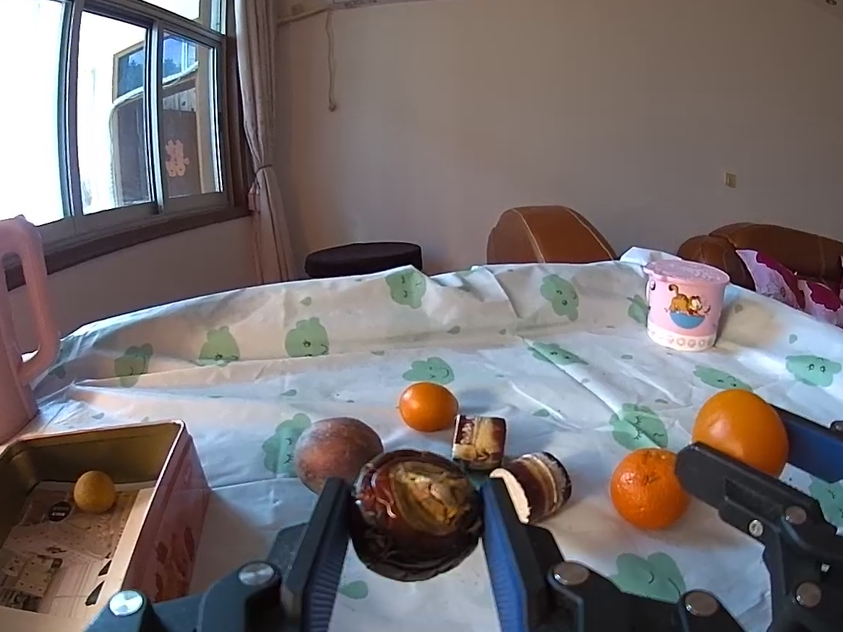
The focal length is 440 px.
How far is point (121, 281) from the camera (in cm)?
128.7
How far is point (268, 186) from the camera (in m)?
2.13
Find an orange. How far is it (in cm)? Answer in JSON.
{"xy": [737, 424], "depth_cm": 11.2}
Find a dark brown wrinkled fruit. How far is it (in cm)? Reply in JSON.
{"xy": [416, 518], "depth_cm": 10.3}
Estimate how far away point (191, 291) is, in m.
1.73
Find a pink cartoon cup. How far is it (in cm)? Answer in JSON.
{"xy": [685, 293], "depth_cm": 39.0}
